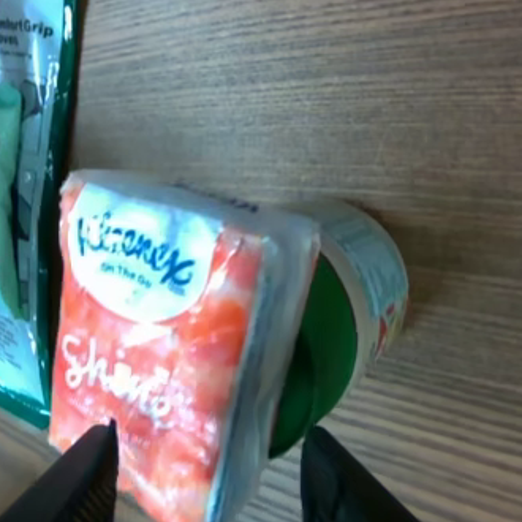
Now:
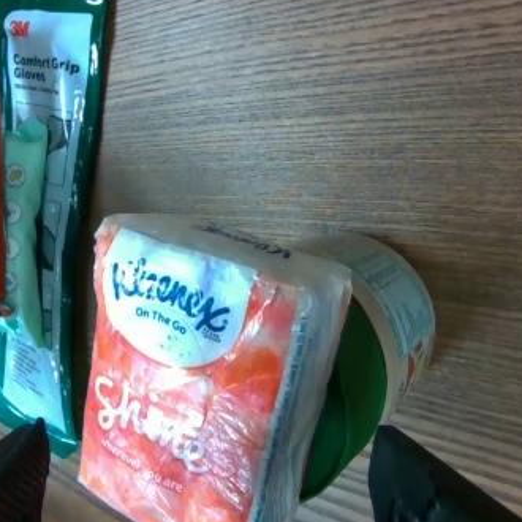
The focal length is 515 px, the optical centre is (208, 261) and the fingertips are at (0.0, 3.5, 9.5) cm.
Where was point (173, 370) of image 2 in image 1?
[139, 326]
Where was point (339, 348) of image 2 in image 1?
[307, 302]
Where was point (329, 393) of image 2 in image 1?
[298, 348]
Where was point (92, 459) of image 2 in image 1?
[62, 420]
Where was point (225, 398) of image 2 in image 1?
[191, 353]
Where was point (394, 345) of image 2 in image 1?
[365, 306]
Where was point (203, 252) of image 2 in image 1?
[168, 205]
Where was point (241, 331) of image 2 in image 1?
[206, 283]
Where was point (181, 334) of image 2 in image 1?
[146, 288]
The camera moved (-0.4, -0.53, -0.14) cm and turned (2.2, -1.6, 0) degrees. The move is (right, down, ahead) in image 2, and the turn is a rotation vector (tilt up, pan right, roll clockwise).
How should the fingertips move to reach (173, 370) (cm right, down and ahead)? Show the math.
Same point in image 1: (139, 326)
Lens distortion: small
Corrected for the turn = (139, 326) rotated by (-2.2, 1.6, 0) degrees = (153, 346)
Parallax in y = 346 - 370 = -24 px
Pixels from centre = 346 - 261 = 85 px
Depth = (focal length * move down - pixels from centre * move ahead) / parallax = (515 * (-0.53) - 85 * (-0.14)) / (-24) = (-272.95 - (-11.9)) / (-24) = -261.05 / (-24) = 10.9 cm
Right of the camera = (x - centre x) * depth / focal length = (173 - 208) * 10.9 / 515 = -0.7 cm
Down from the camera = (y - centre y) * depth / focal length = (370 - 261) * 10.9 / 515 = 2.3 cm
Offset = (right, down, depth) - fingertips = (-0.7, 2.3, 10.9) - (0.0, 3.5, 9.5) = (-0.7, -1.2, 1.4) cm
Between the fingers? no
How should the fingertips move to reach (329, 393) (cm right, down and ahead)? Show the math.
Same point in image 1: (298, 348)
Lens distortion: small
Corrected for the turn = (298, 348) rotated by (-2.2, 1.6, 0) degrees = (314, 369)
Parallax in y = 369 - 393 = -24 px
Pixels from centre = 369 - 261 = 108 px
Depth = (focal length * move down - pixels from centre * move ahead) / parallax = (515 * (-0.53) - 108 * (-0.14)) / (-24) = (-272.95 - (-15.12)) / (-24) = -257.83 / (-24) = 10.7 cm
Right of the camera = (x - centre x) * depth / focal length = (329 - 208) * 10.7 / 515 = 2.5 cm
Down from the camera = (y - centre y) * depth / focal length = (393 - 261) * 10.7 / 515 = 2.7 cm
Offset = (right, down, depth) - fingertips = (2.5, 2.7, 10.7) - (0.0, 3.5, 9.5) = (2.5, -0.8, 1.2) cm
Between the fingers? no
